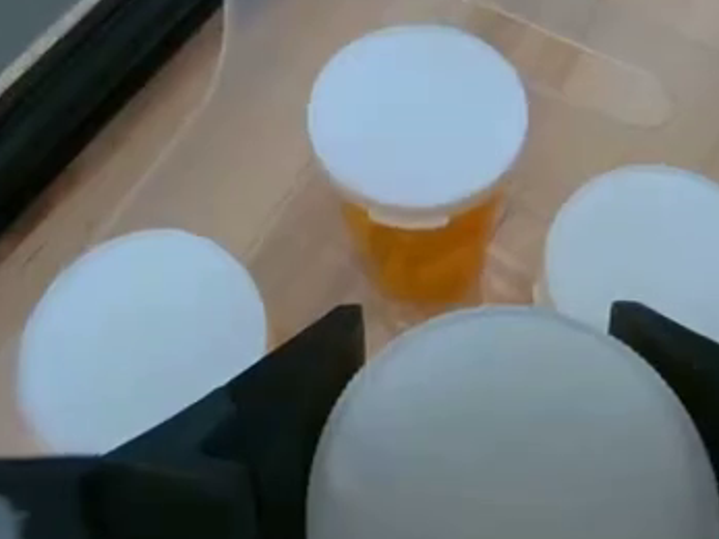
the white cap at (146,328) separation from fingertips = 6.3 centimetres
